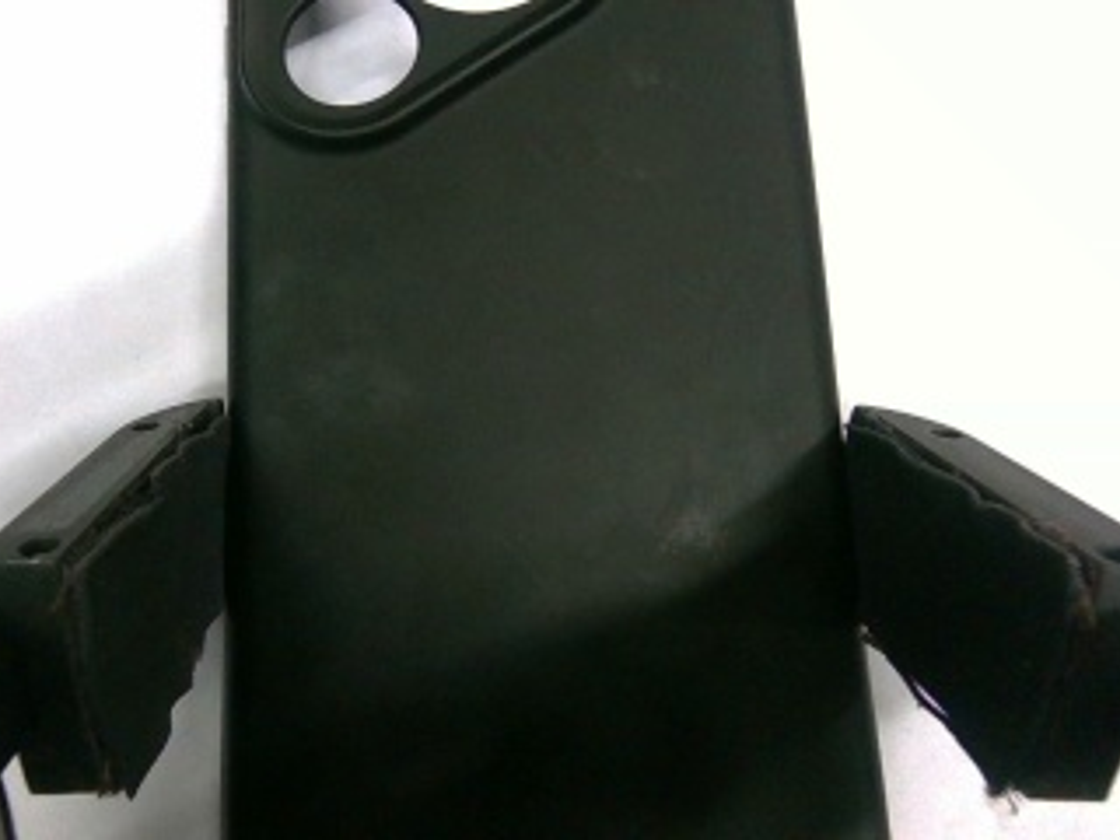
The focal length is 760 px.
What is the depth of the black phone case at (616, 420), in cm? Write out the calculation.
Real size ≈ 7.4 cm
Endpoints: (232, 420), (838, 420)
Size in the image = 838 - 232 = 606 px
Distance = focal length * real size / size in the image = 760 * 7.4 / 606 = 9.3 cm
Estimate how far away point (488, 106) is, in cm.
9.9
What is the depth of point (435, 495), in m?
0.09
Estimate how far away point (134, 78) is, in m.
0.12
